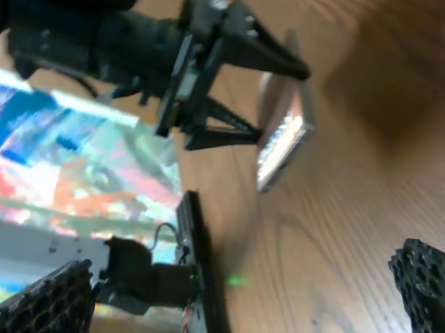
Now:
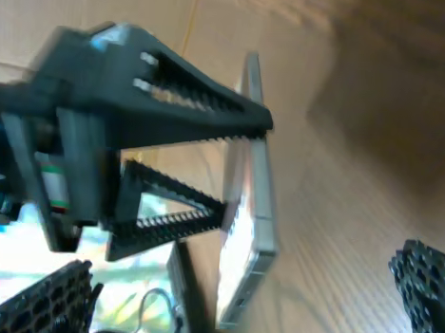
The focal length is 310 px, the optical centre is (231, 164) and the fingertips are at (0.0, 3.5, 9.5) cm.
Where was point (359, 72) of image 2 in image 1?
[371, 62]
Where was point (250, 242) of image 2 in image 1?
[299, 126]
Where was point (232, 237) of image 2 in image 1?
[276, 137]
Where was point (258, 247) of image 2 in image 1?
[306, 127]
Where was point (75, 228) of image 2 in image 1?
[172, 122]
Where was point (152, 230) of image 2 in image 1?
[217, 133]
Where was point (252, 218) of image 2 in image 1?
[301, 116]
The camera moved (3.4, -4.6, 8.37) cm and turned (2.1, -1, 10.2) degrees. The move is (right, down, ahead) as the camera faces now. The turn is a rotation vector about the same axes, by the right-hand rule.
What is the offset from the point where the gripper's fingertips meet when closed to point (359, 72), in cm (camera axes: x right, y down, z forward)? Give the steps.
Same point in image 1: (371, 62)
Lens distortion: small
With the camera's turn undone = (371, 62) rotated by (-2.1, 1, -10.2) degrees = (356, 50)
Shift in y = 50 - 72 = -22 px
Pixels from centre = 50 - 164 = -114 px
Depth = (focal length * move down - pixels from centre * move ahead) / shift = (310 * (-4.6) - (-114) * 8.37) / (-22) = (-1426 - (-954.18)) / (-22) = -471.82 / (-22) = 21.4 cm
Right of the camera = (x - centre x) * depth / focal length = (359 - 231) * 21.4 / 310 = 8.8 cm
Down from the camera = (y - centre y) * depth / focal length = (72 - 164) * 21.4 / 310 = -6.4 cm
Offset = (right, down, depth) - fingertips = (8.8, -6.4, 21.4) - (0.0, 3.5, 9.5) = (8.8, -9.9, 11.9) cm
Between the fingers? no
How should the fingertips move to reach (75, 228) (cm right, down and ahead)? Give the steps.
Same point in image 1: (172, 122)
Lens distortion: small
With the camera's turn undone = (172, 122) rotated by (-2.1, 1, -10.2) degrees = (172, 144)
Shift in x = 172 - 75 = 97 px
Pixels from centre = 172 - 231 = -59 px
Depth = (focal length * move right - pixels from centre * move ahead) / shift = (310 * 3.4 - (-59) * 8.37) / 97 = (1054 - (-493.83)) / 97 = 1547.83 / 97 = 16.0 cm
Right of the camera = (x - centre x) * depth / focal length = (75 - 231) * 16.0 / 310 = -8.1 cm
Down from the camera = (y - centre y) * depth / focal length = (228 - 164) * 16.0 / 310 = 3.3 cm
Offset = (right, down, depth) - fingertips = (-8.1, 3.3, 16.0) - (0.0, 3.5, 9.5) = (-8.1, -0.2, 6.5) cm
Between the fingers? no
